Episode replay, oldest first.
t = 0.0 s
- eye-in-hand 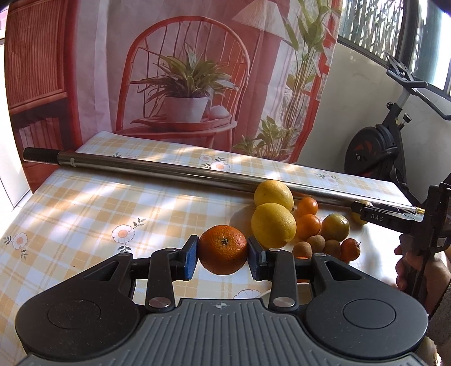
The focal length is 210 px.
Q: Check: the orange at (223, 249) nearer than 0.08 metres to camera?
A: no
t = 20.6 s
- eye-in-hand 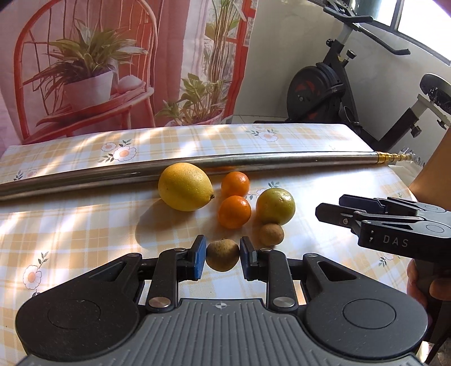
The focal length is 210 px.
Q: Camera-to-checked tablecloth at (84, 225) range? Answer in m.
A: about 0.214 metres
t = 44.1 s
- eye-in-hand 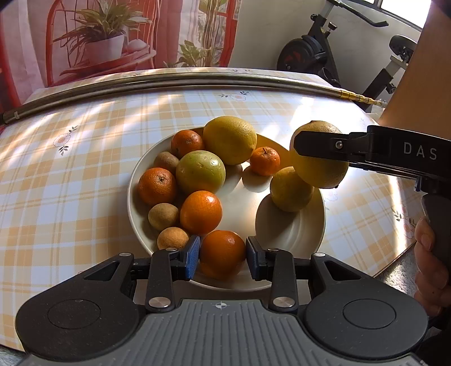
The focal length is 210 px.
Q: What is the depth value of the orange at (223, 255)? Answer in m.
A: about 0.131 metres
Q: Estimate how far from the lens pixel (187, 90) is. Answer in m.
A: about 0.373 metres
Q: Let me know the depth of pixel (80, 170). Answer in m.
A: about 0.221 metres
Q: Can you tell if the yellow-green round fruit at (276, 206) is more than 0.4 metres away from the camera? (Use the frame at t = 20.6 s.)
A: no
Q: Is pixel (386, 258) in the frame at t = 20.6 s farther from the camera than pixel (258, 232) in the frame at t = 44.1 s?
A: yes
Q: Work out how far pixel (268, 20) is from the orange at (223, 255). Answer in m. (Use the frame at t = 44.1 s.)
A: about 1.641 metres
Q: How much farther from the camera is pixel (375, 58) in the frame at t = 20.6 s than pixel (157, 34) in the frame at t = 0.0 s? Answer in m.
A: 0.416 metres
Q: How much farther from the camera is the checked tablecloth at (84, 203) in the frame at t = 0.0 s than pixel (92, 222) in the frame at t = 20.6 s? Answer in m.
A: 0.056 metres
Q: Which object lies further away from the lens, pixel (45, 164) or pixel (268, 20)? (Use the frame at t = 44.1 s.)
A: pixel (268, 20)
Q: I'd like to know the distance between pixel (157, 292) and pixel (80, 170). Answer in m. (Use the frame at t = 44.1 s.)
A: about 0.227 metres
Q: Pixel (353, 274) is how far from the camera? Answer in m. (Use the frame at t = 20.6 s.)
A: about 0.070 metres
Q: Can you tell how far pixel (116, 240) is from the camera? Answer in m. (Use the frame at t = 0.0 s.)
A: about 0.241 metres
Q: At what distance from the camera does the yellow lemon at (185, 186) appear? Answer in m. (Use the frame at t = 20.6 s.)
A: about 0.222 metres
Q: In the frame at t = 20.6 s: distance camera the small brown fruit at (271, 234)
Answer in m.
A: about 0.225 metres
